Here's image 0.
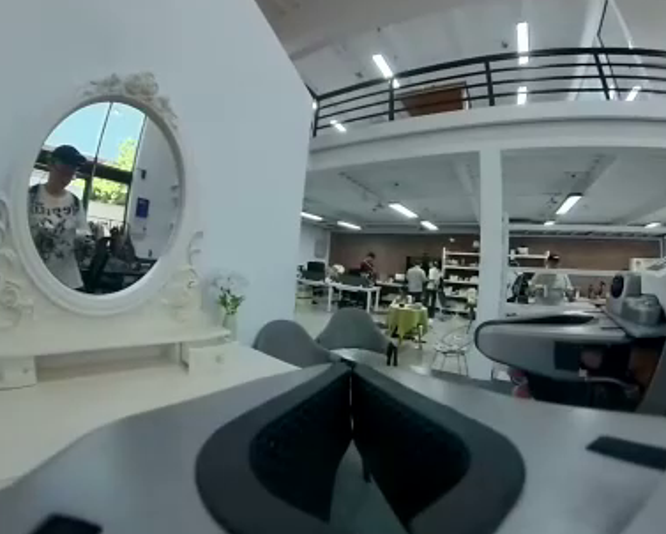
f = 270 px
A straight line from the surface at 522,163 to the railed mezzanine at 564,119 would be 0.84 m long.
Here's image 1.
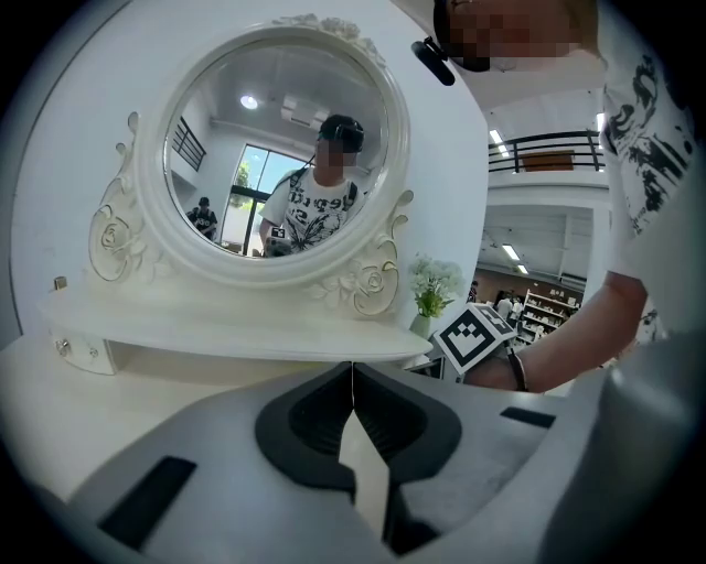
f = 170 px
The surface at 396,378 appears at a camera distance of 0.08 m.
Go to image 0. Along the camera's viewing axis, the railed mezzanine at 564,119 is 1.88 m out.
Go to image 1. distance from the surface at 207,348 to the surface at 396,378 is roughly 0.22 m
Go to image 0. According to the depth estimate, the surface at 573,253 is 4.53 m from the camera.
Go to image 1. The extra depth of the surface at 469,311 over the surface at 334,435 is 0.11 m.
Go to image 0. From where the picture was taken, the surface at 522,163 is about 2.70 m away.
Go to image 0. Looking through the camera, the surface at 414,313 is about 4.38 m away.
